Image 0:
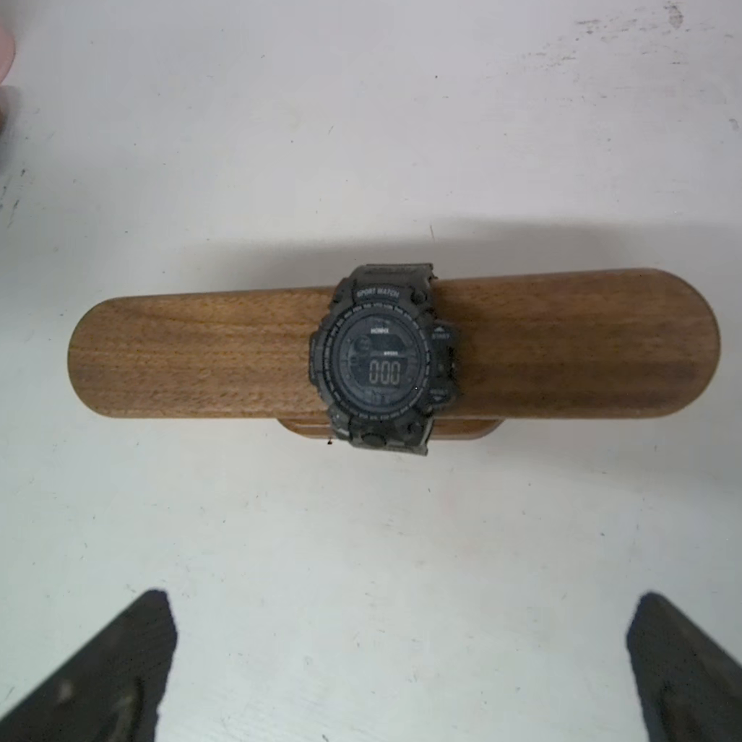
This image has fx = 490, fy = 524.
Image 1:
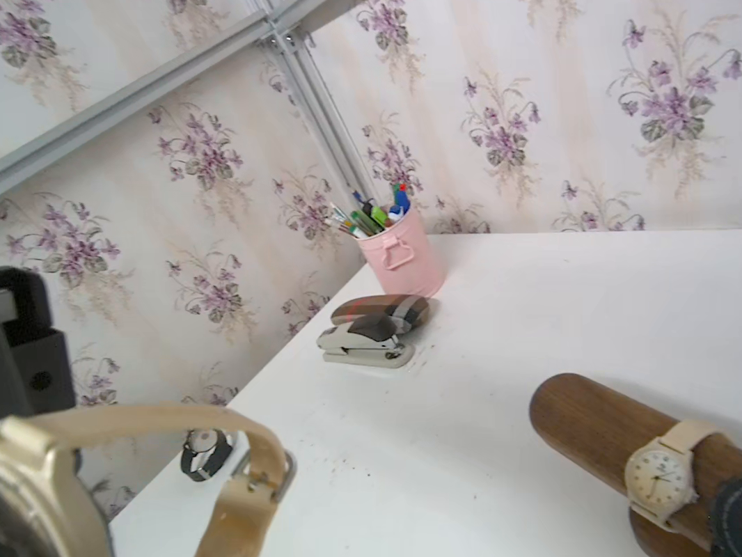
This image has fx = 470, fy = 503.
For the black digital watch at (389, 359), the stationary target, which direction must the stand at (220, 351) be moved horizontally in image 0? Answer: right
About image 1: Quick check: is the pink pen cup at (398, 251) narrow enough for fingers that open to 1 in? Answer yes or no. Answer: No.
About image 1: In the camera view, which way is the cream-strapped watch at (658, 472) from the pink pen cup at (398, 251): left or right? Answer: right
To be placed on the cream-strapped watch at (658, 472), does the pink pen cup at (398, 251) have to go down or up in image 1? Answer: down
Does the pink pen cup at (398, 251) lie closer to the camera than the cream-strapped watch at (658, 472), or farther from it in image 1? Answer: farther
